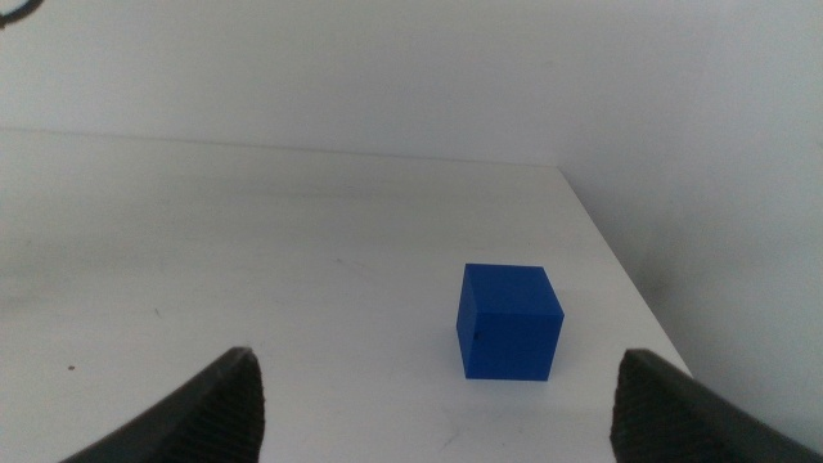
Could you estimate how far the deep-blue cube seen at [509, 314] is from the camera? [meters] Answer in JSON.

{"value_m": 0.321}

Before grasping the deep-blue cube seen at [509, 314], does the gripper need to go left? Answer in JSON.

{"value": false}

